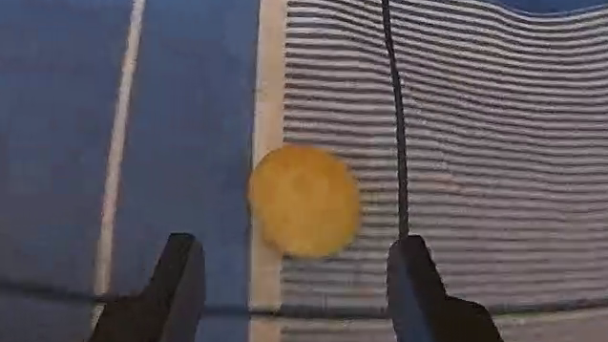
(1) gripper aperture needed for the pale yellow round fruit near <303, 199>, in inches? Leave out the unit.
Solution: 1.1
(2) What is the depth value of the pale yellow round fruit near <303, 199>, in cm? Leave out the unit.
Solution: 13.3
